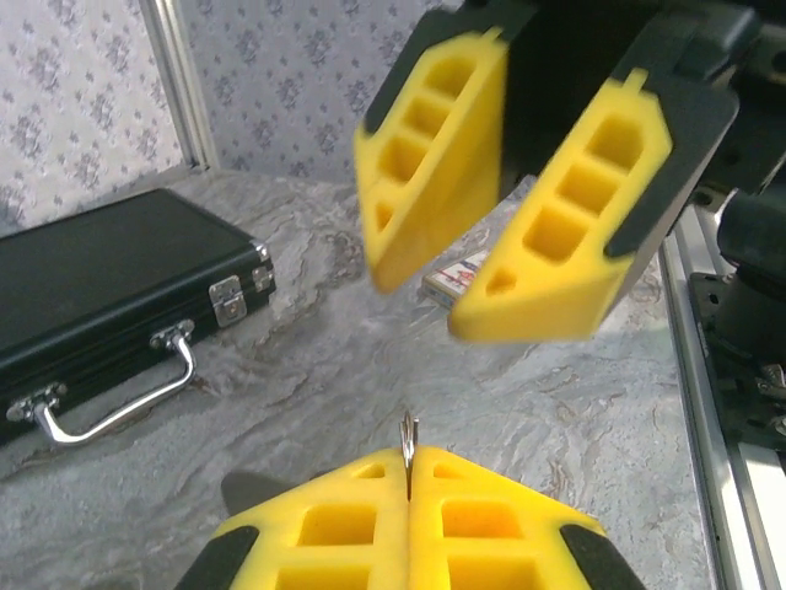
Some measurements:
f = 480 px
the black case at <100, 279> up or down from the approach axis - down
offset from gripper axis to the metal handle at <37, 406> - 0.24 meters left; 0.13 meters down
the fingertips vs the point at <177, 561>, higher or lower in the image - higher
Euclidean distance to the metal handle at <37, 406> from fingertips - 0.33 meters
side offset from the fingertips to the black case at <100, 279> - 0.24 meters left
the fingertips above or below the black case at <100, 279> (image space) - below
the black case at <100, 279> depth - 0.37 meters
